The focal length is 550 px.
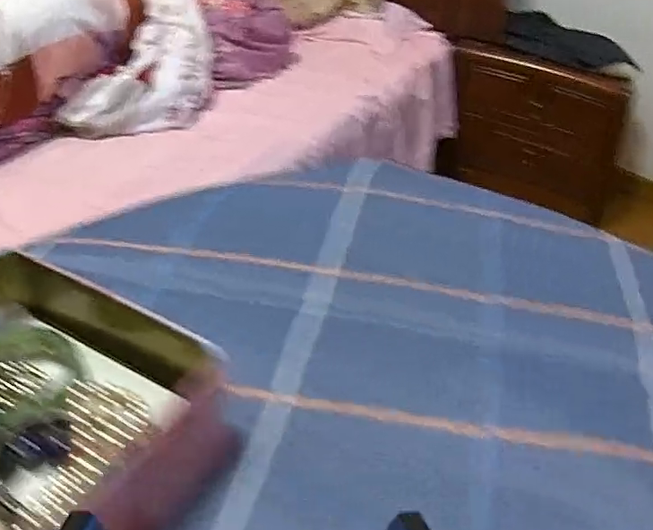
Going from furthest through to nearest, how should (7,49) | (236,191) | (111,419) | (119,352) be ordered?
(7,49) → (236,191) → (119,352) → (111,419)

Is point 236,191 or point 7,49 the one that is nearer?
point 236,191

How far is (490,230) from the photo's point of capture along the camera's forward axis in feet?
1.15

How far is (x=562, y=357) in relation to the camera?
0.861ft

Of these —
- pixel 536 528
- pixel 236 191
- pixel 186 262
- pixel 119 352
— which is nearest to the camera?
pixel 536 528

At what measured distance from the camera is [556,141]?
1.52m

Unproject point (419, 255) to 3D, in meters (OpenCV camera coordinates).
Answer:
(0.055, -0.007, 0.325)

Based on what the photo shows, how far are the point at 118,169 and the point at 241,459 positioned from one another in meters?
0.69

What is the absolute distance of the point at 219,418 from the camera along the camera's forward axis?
20.4 cm

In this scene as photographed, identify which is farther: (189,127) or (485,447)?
(189,127)

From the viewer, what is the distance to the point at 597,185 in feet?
4.98

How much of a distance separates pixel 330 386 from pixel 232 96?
0.94m

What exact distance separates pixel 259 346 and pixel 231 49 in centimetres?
100.4

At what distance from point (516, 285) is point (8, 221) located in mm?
665

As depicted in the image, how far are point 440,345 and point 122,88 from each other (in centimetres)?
84.7

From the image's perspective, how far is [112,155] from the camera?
2.762 feet

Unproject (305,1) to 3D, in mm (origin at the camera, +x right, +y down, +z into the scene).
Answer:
(-34, -794, 1511)

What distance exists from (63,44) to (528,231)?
2.886 ft

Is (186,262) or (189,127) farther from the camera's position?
(189,127)

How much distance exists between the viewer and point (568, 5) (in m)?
1.63

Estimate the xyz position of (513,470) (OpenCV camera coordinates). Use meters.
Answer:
(0.081, 0.082, 0.211)

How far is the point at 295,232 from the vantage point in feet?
1.11

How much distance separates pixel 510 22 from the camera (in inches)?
64.45
